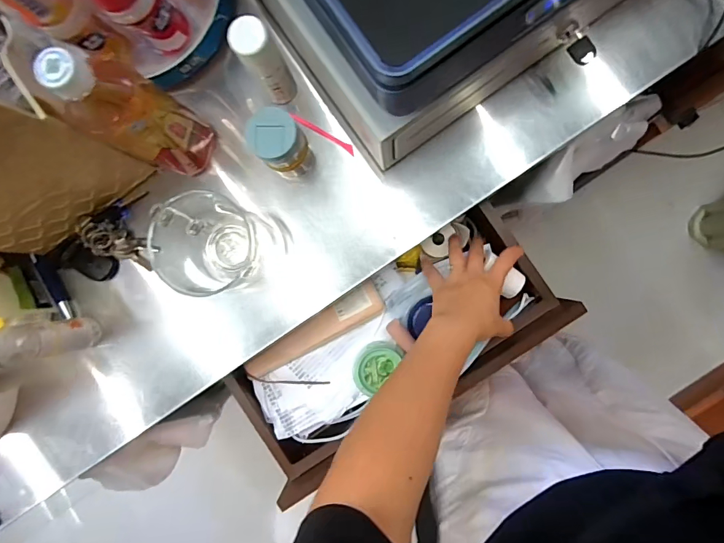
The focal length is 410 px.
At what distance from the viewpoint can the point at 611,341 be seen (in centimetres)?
157.9

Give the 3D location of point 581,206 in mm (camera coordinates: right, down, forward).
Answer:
(832, -247, 1547)

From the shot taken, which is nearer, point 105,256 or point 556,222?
point 105,256

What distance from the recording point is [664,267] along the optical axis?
1383 millimetres

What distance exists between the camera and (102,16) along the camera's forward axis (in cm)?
38.1

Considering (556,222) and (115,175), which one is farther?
(556,222)

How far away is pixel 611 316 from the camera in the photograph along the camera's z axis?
1.574 meters

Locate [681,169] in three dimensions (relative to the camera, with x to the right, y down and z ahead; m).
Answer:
(0.995, -0.316, 1.265)

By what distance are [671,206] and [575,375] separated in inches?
39.41

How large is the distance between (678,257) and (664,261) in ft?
0.157

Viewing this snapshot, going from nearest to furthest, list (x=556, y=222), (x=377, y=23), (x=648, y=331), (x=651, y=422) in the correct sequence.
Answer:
(x=651, y=422) → (x=377, y=23) → (x=648, y=331) → (x=556, y=222)

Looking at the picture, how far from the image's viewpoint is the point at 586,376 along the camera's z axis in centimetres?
64.0

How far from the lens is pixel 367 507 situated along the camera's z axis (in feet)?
0.892

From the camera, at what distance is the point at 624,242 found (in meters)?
1.475

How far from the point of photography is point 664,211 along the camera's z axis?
4.372ft

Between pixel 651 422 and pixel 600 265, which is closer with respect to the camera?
pixel 651 422

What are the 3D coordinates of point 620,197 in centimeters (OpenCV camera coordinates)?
(91.0, -25.9, 143.3)

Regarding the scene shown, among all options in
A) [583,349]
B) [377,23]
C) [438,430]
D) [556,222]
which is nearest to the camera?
[438,430]

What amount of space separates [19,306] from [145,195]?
172 millimetres

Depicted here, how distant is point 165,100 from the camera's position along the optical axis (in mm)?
379

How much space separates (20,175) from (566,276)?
173.2 cm

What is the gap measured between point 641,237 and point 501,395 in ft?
4.022

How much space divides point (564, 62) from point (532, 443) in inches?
15.77
